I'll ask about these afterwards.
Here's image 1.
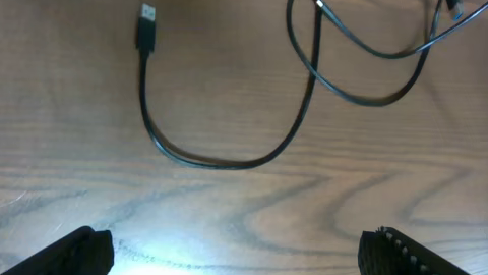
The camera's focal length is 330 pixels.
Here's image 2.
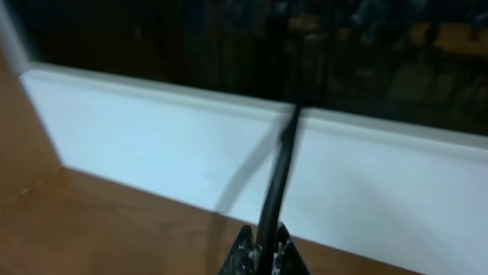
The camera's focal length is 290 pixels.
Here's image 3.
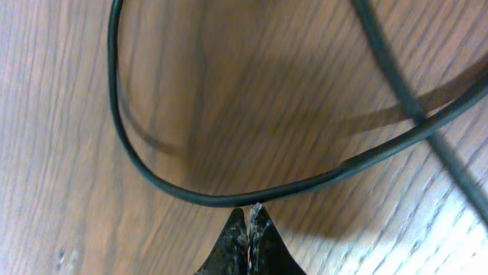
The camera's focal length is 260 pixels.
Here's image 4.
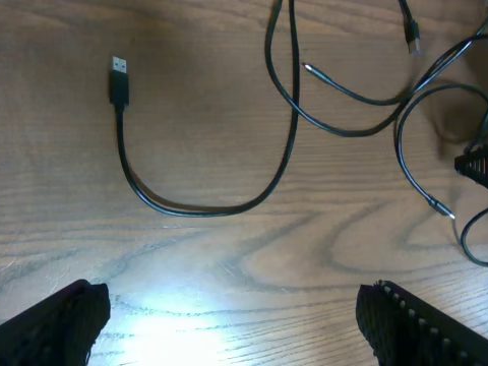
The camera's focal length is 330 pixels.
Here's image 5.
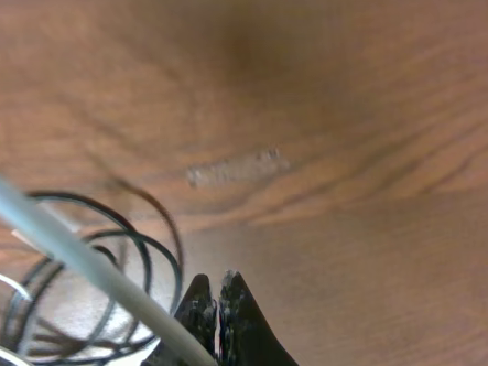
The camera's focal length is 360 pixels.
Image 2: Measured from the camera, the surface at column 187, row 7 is 25.9 inches away.
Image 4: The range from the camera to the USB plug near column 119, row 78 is 10.7 inches.
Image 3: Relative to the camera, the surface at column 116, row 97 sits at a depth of 5.7 inches.
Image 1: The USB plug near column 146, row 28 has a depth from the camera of 10.9 inches.
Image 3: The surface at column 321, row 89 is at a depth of 4.1 inches.
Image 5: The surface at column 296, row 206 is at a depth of 11.5 inches.
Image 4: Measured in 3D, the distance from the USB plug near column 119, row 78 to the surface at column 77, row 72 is 1.3 inches.
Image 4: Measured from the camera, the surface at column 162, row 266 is 11.0 inches away.
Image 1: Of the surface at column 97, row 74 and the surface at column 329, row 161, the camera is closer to the surface at column 97, row 74.
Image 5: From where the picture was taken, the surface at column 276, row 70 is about 11.4 inches away.
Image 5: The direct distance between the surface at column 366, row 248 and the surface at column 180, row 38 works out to 8.9 inches.
